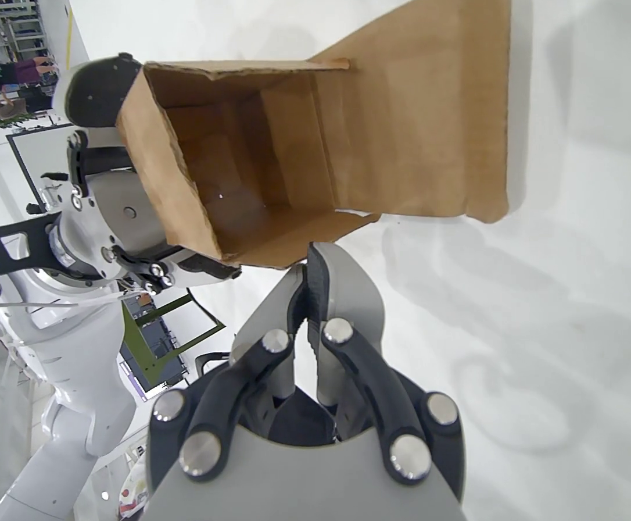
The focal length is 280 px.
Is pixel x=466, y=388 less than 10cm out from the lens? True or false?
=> false
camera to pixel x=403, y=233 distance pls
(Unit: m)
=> It's 0.147m away.
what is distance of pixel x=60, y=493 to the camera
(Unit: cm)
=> Depth: 34.0cm.
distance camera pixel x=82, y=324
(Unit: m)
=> Its depth is about 0.289m.
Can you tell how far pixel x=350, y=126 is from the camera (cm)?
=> Maybe 13.7cm.
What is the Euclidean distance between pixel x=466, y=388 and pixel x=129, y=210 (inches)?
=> Roughly 9.8in.
